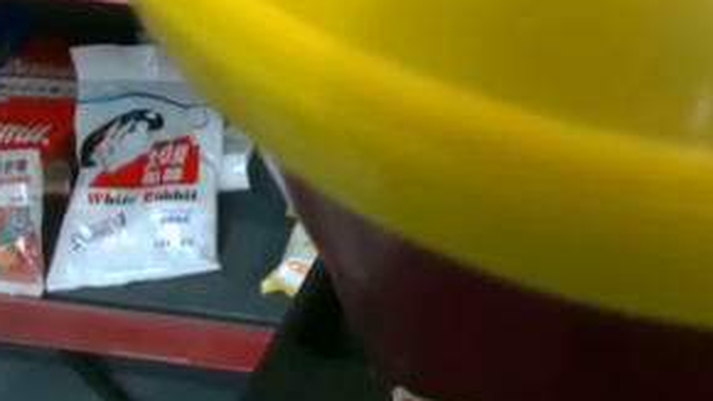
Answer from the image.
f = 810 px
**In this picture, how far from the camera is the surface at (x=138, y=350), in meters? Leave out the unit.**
0.731

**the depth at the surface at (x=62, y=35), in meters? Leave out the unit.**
0.871

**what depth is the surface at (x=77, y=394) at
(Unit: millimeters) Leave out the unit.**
1109

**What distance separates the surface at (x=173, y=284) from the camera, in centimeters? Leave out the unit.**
70.7

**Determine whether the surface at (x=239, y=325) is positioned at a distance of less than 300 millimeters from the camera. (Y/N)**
N

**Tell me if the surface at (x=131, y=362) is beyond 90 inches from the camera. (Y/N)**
N

